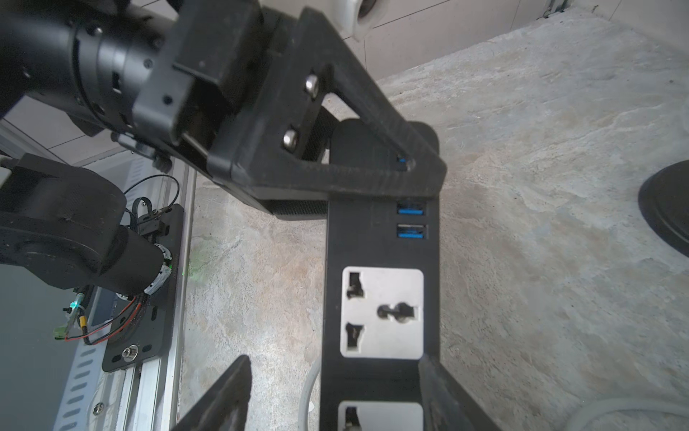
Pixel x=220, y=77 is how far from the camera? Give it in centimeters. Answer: Its depth is about 7.5 centimeters.
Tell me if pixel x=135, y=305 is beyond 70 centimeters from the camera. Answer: nope
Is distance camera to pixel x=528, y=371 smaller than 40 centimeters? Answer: yep
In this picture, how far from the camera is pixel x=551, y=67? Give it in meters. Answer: Depth: 0.367 meters.
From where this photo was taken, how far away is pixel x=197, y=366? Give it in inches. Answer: The depth is 9.9 inches.
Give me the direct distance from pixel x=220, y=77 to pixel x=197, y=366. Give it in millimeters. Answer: Estimated: 274 millimeters.
